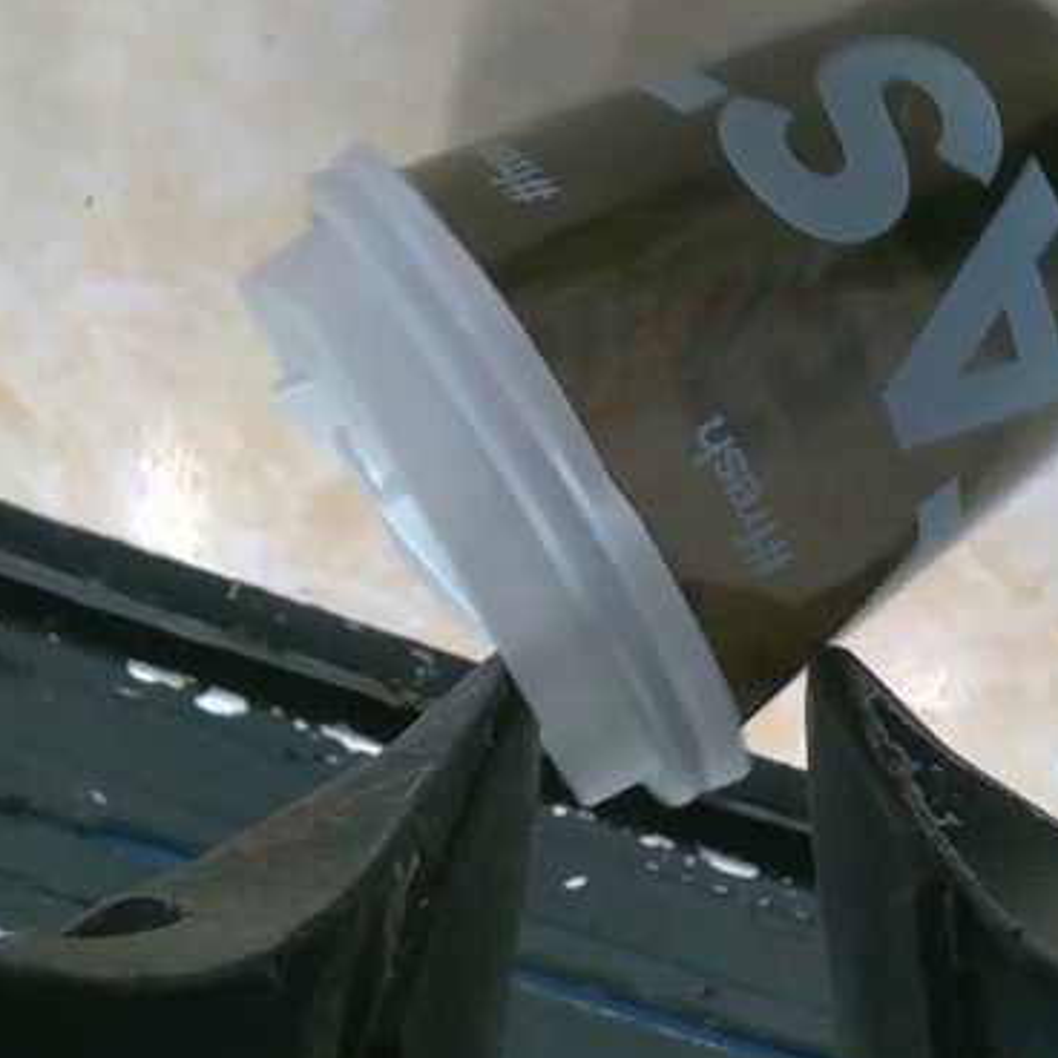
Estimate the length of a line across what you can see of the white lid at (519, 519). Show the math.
Real size ≈ 6.8 cm
Opposite edges: (303, 237), (721, 783)
Size in pixels = sqrt((721 - 303)^2 + (783 - 237)^2) = 688 px
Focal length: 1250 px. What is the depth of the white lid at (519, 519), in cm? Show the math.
Depth = focal length * real size / size in pixels = 1250 * 6.8 / 688 = 12.4 cm
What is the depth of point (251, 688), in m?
0.288
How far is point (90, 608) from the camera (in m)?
0.287
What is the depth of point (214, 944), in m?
0.065
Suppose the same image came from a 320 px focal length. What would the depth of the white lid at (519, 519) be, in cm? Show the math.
Depth = focal length * real size / size in pixels = 320 * 6.8 / 688 = 3.2 cm
